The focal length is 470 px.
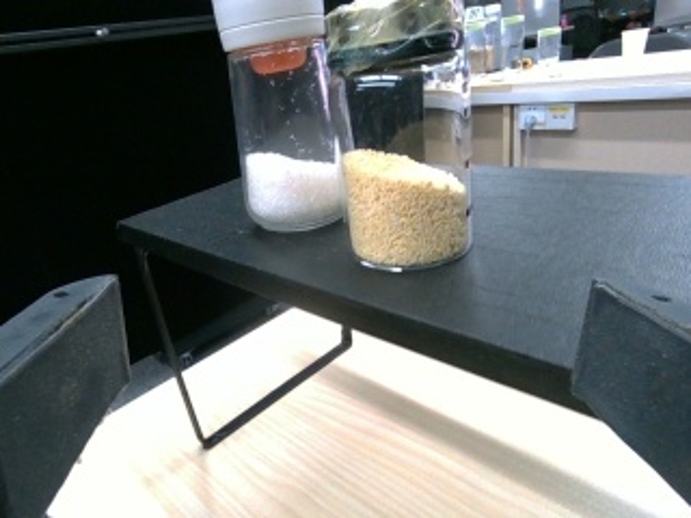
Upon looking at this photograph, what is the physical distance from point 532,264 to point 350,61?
0.110 meters

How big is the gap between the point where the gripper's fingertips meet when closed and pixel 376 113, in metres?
0.098

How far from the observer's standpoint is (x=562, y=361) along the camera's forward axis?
0.144 meters

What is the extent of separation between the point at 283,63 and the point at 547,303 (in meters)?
0.166

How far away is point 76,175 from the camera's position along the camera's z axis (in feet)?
3.632

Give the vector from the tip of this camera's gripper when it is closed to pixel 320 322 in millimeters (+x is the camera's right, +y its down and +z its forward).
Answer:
(-31, 74, 481)

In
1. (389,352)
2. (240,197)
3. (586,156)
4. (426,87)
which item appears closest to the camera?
(426,87)

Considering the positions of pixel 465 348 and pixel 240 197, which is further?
pixel 240 197

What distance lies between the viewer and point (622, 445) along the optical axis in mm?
382

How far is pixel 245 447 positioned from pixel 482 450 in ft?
0.664

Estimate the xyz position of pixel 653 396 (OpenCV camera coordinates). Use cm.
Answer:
(4.7, 2.1, 7.6)

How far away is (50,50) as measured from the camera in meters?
1.018

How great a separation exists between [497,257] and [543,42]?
82.25 inches

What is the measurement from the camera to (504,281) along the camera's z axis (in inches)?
7.53

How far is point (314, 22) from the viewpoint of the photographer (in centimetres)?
23.6

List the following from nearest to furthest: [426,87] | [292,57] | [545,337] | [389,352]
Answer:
1. [545,337]
2. [426,87]
3. [292,57]
4. [389,352]

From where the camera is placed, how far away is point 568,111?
1.521 m

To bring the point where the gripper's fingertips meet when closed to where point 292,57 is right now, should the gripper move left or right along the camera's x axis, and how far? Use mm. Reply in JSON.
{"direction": "left", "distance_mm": 26}

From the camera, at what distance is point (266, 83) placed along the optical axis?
0.782 ft

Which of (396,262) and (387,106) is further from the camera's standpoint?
(396,262)

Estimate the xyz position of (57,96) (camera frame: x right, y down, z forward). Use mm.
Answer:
(-678, -385, 1044)

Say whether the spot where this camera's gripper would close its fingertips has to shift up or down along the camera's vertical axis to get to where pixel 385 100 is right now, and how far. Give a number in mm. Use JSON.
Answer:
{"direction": "up", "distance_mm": 68}

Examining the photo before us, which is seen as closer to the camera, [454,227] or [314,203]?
[454,227]

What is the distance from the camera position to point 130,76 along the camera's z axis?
115.9 cm

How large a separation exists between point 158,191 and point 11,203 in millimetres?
362

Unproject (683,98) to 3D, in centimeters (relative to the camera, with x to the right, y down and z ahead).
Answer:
(90.1, -43.2, 133.6)

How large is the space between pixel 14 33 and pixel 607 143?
1622 mm
